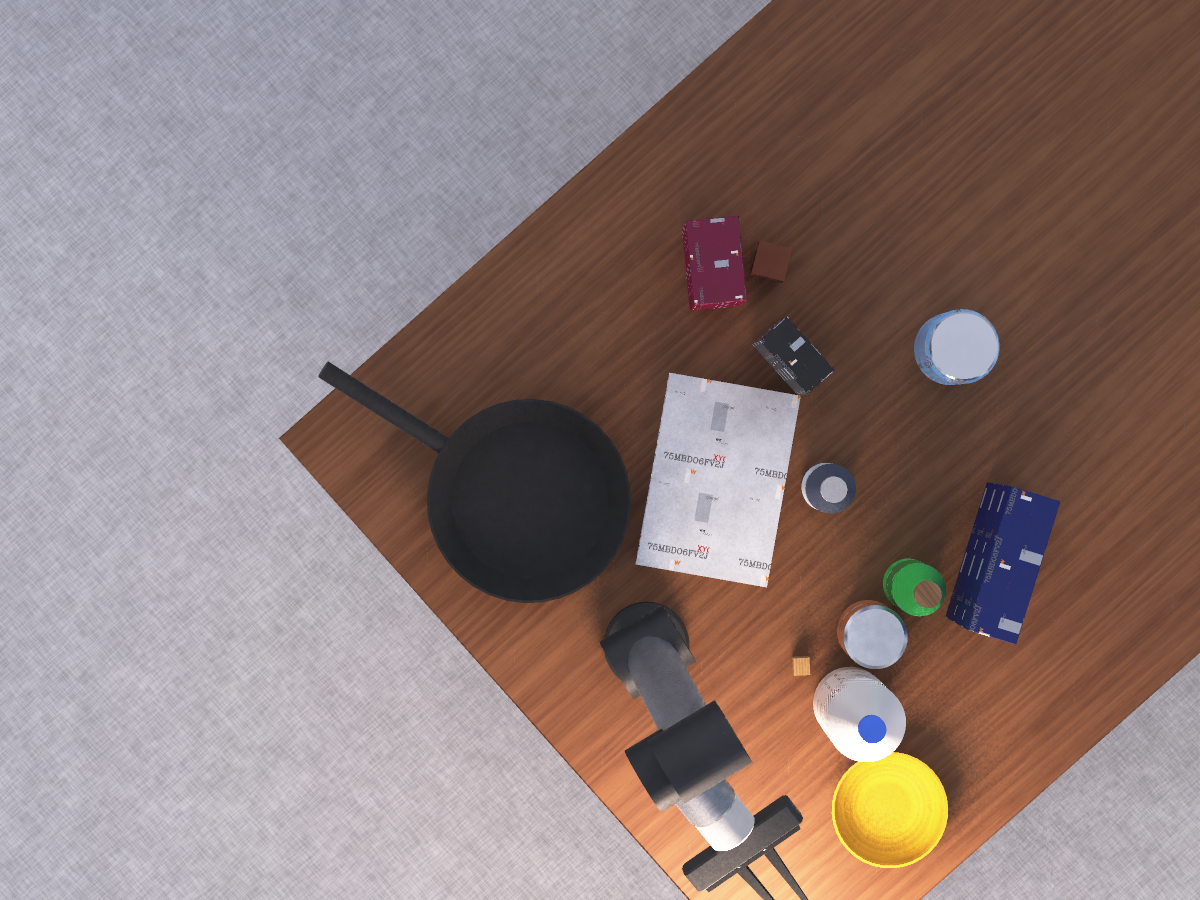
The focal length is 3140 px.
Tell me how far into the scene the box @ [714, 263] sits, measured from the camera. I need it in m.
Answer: 3.55 m.
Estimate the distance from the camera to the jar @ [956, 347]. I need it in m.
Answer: 3.57 m.
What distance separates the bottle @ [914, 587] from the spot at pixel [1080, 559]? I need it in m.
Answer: 0.30 m.
